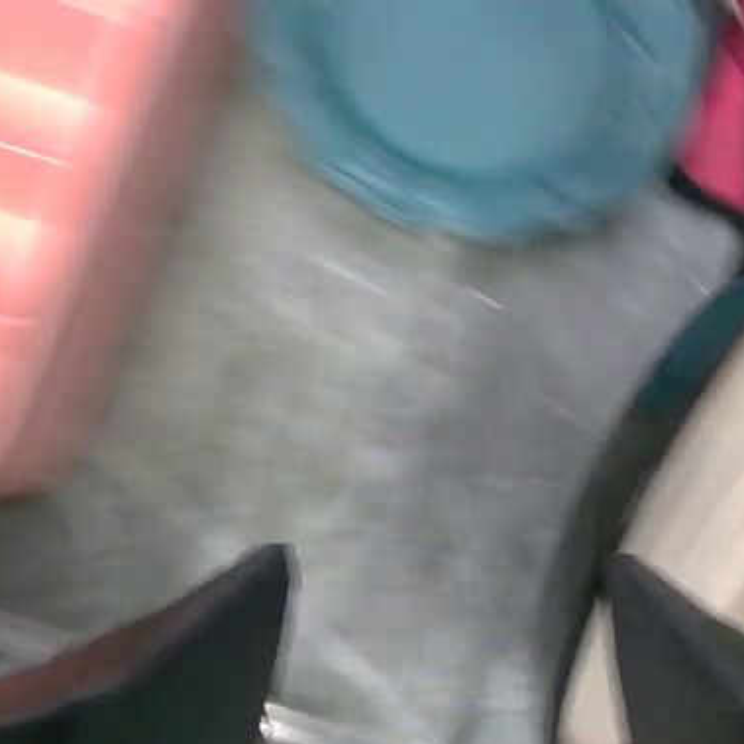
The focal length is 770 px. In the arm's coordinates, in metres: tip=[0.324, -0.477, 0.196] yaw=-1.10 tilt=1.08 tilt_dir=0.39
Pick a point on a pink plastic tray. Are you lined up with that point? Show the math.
Pink plastic tray: at (24, 128)
Where the gripper would land if lowered vertically: (403, 599)
Offset right in the image: about -0.168 m
Offset up in the image: about 0.193 m
Image right, in the arm's axes = (cos(yaw), sin(yaw)) = (cos(-1.10), sin(-1.10)) = (0.454, -0.891)
Image up, in the arm's axes = (-sin(yaw), cos(yaw)) = (0.891, 0.454)
Move = offset right * image right + offset up * image up = -0.168 * (0.454, -0.891) + 0.193 * (0.891, 0.454) = (0.096, 0.237) m
New position = tip + move = (0.324, -0.477) + (0.096, 0.237) = (0.420, -0.240) m
Distance to move = sqrt(0.096^2 + 0.237^2) = 0.256 m
Lined up (within 0.02 m)? 0.256 >= 0.02, so no
